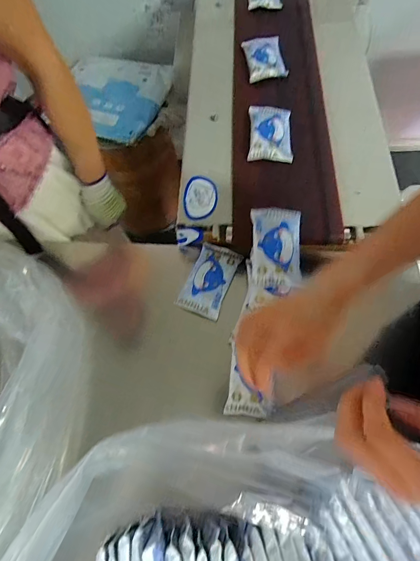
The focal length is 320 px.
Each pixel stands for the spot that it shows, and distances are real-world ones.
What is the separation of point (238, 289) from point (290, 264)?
0.52 metres

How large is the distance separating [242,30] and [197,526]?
1065 millimetres

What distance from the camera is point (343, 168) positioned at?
108.2cm

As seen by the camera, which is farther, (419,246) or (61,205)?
(61,205)

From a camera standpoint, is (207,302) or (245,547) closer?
(245,547)

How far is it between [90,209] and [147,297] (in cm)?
48.3

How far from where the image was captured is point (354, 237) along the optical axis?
59.0 cm

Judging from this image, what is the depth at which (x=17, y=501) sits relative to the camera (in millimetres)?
456

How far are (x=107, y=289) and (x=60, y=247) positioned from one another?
350 mm

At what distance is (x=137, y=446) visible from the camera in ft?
1.25

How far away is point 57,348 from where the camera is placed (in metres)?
0.58

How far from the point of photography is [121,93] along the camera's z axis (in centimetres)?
107.5

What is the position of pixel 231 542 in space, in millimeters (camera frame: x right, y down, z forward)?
(27, 333, 407)

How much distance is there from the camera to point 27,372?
514mm

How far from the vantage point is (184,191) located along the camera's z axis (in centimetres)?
63.2

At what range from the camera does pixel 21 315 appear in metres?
0.54

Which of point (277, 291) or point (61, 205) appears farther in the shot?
point (61, 205)

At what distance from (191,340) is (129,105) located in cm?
80.4

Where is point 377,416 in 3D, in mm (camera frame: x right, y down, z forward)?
(122, 99, 233)

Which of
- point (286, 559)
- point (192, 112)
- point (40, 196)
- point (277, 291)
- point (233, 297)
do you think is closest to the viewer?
point (286, 559)

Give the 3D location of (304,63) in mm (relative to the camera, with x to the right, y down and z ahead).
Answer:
(236, -542, 799)

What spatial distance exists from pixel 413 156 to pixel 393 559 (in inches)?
76.98

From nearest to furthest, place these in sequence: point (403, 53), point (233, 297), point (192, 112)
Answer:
point (192, 112), point (233, 297), point (403, 53)
